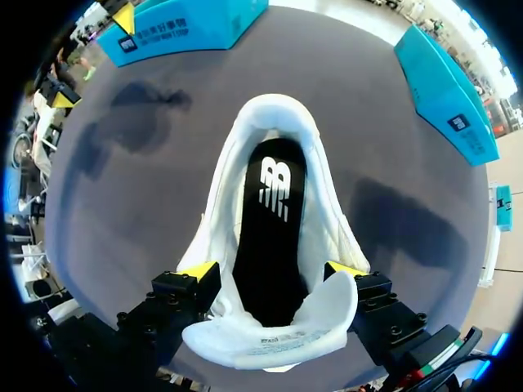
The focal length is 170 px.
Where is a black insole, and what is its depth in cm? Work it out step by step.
Position in the image: (274, 171)
Opposite edges: (240, 232), (298, 232)
Size in pixels = 298 - 240 = 58 px
Actual size: about 5.3 cm
Depth = focal length * actual size / size in pixels = 170 * 5.3 / 58 = 15.5 cm
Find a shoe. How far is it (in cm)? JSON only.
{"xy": [273, 224], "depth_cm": 15.7}
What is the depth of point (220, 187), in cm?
11.5
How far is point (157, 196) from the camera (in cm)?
19.4
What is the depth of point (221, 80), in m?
0.215
